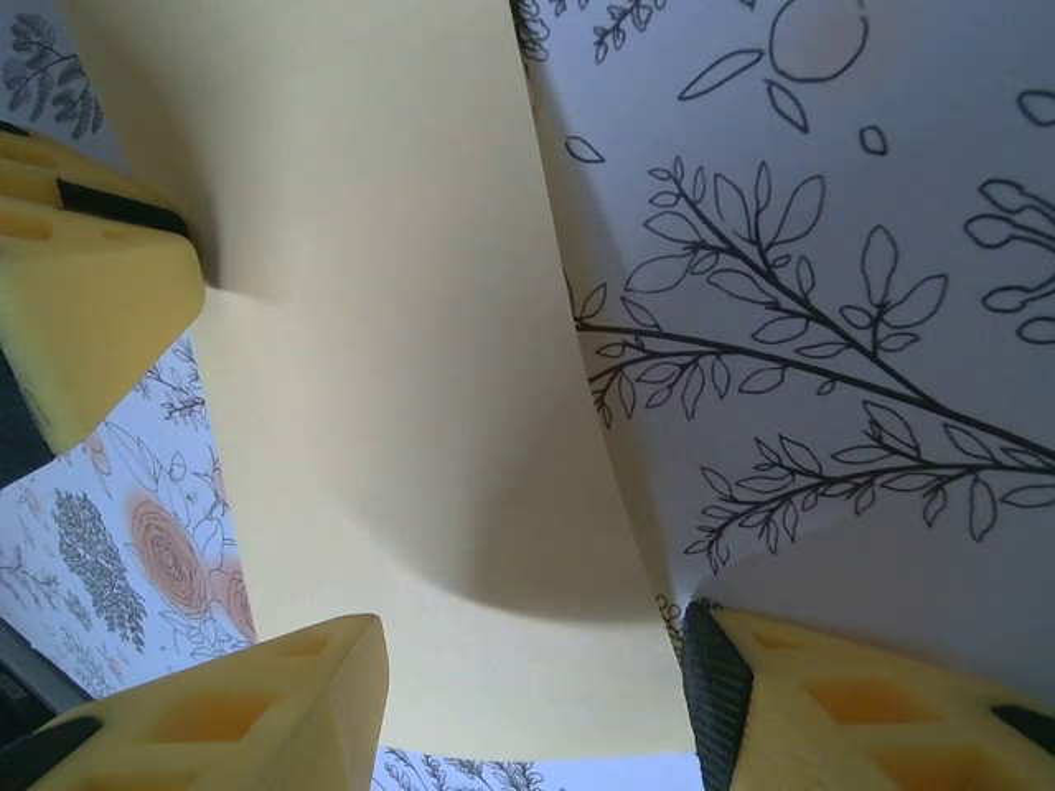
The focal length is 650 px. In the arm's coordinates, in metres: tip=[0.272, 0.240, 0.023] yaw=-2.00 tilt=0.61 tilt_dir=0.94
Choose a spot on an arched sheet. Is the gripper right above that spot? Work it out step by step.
Arched sheet: at (379, 330)
Going straight down, the gripper lands at: (577, 602)
Gap right in the picture ≈ -0.038 m
Gap up in the picture ≈ 0.040 m
Picture right, in the arm's axes = (cos(yaw), sin(yaw)) = (cos(-2.00), sin(-2.00)) = (-0.416, -0.909)
Picture up, in the arm's axes = (-sin(yaw), cos(yaw)) = (0.909, -0.416)
Move = gap right × picture right + gap up × picture up = -0.038 × (-0.416, -0.909) + 0.040 × (0.909, -0.416) = (0.052, 0.018) m
New position = tip + move = (0.272, 0.240) + (0.052, 0.018) = (0.324, 0.258) m
Distance to move = √(0.052² + 0.018²) = 0.055 m
Lined up (within 0.02 m)? 0.055 ≥ 0.02, so no
